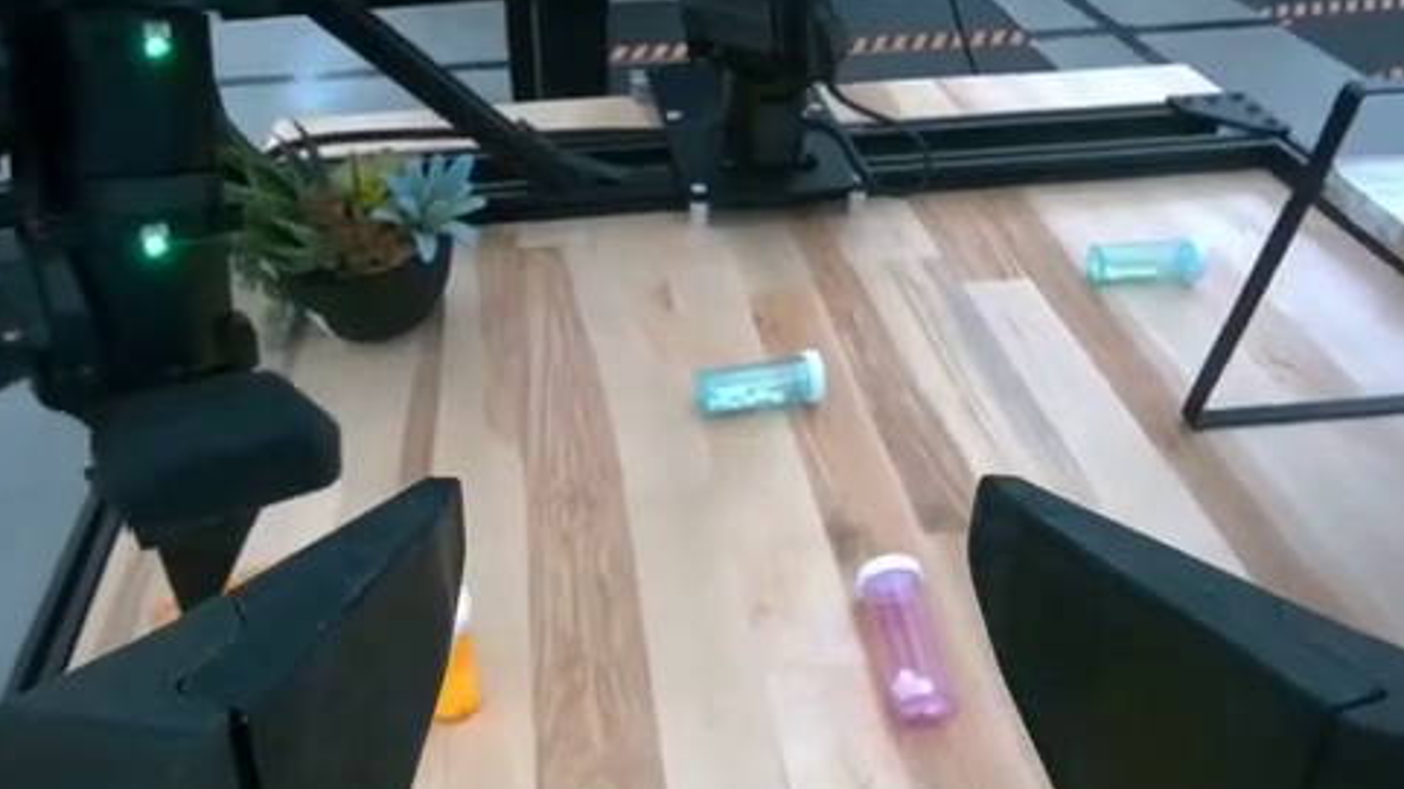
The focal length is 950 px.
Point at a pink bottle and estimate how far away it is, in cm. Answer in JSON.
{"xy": [889, 583], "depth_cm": 38.2}
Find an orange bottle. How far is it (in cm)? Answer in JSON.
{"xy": [467, 706], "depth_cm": 35.6}
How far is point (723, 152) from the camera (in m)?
0.640
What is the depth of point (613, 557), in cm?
41.7
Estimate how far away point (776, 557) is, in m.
0.414
